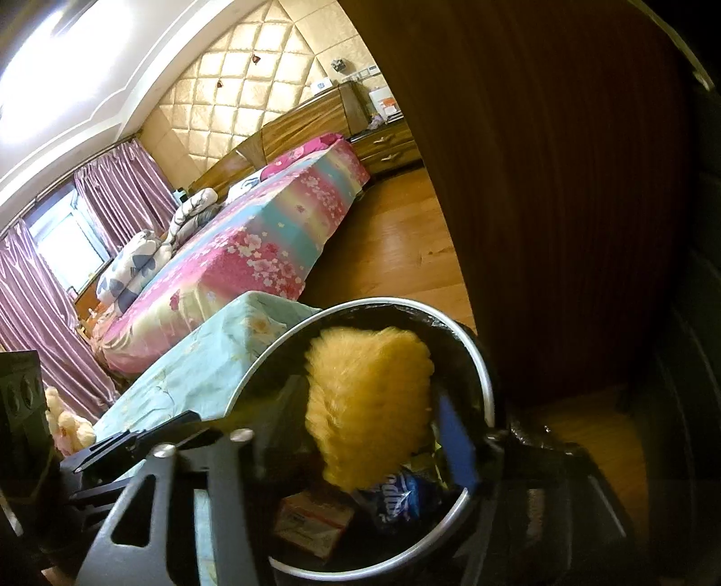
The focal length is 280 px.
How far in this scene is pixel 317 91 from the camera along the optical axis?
1.733 metres

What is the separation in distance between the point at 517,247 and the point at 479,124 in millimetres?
150

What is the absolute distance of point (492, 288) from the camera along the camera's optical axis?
34.0cm

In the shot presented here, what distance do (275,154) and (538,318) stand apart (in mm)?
2457

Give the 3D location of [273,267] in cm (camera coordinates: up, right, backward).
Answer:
(15.9, -32.1, -92.9)

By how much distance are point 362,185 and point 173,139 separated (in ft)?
7.734

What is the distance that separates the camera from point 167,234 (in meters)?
1.793

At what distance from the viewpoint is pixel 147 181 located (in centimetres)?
219.1

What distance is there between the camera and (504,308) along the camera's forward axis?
14.03 inches

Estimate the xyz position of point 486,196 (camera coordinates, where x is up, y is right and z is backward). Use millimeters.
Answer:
(123, 127, -259)

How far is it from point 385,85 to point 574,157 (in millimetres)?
2178

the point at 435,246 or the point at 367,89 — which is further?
the point at 367,89

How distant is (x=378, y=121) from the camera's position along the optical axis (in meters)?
1.759

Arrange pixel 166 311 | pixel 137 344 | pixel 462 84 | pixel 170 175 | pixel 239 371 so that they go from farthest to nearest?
pixel 170 175 > pixel 137 344 > pixel 166 311 > pixel 239 371 > pixel 462 84

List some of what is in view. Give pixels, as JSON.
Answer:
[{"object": "yellow foam net", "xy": [370, 401]}]

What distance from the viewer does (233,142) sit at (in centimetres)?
215.4

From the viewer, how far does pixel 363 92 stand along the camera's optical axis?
1.720 metres

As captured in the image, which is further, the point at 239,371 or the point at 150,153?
the point at 150,153
